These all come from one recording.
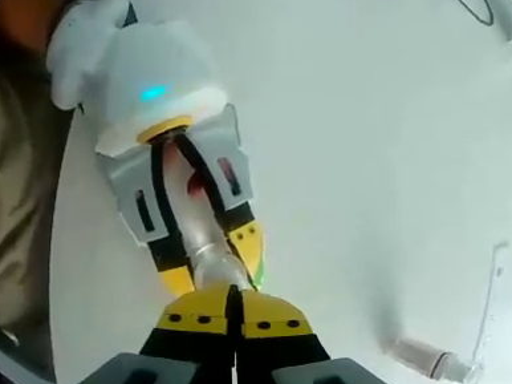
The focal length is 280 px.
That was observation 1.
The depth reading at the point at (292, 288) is 24 cm.
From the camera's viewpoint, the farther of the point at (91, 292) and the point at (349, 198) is the point at (349, 198).
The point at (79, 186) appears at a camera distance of 20 cm.
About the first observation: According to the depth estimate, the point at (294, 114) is 25 cm from the camera.
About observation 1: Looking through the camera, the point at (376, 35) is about 29 cm away.
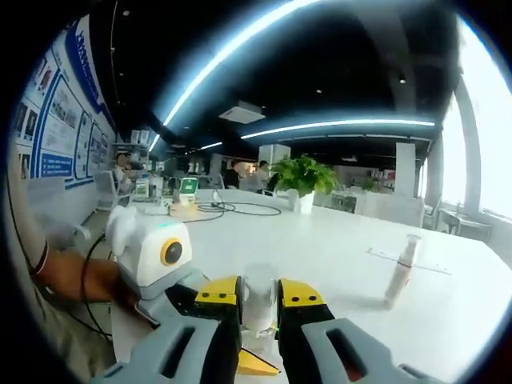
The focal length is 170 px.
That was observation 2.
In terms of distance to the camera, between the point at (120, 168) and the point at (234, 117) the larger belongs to the point at (234, 117).
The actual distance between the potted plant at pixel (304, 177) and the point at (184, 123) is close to 481 cm.
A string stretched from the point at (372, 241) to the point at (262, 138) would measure 511 cm.
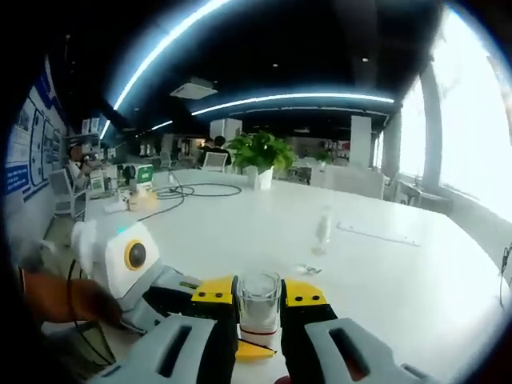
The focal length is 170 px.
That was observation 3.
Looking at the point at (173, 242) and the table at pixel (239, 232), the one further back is the table at pixel (239, 232).
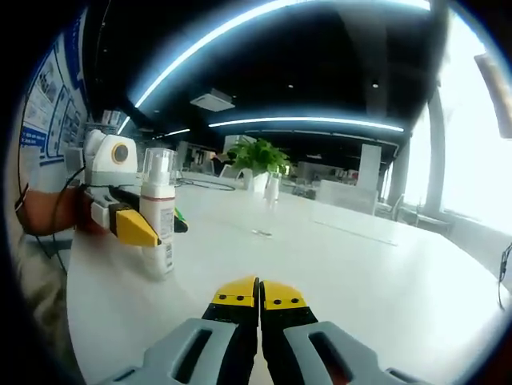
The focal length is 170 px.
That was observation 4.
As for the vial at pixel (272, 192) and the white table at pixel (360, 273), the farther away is the vial.
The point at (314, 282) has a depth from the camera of 19 cm.
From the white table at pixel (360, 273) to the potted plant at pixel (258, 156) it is 80 cm.
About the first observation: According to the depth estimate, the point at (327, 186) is 25 cm from the camera.
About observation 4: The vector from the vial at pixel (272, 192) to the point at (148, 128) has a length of 618 cm.
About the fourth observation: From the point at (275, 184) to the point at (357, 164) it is 546 cm.
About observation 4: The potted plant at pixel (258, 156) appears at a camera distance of 91 cm.
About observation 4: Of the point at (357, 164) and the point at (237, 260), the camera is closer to the point at (237, 260).
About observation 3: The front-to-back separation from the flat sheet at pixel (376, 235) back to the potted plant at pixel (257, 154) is 38 cm.
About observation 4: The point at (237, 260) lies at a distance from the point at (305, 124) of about 469 cm.
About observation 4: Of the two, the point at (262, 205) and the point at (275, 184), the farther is the point at (262, 205).
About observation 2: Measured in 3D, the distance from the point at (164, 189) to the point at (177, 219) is 67 cm.
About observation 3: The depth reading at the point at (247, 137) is 83 cm.
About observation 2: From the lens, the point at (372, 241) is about 49 cm away.
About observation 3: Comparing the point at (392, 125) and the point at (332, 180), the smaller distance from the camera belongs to the point at (332, 180).
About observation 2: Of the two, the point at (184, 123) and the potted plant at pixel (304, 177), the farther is the point at (184, 123).
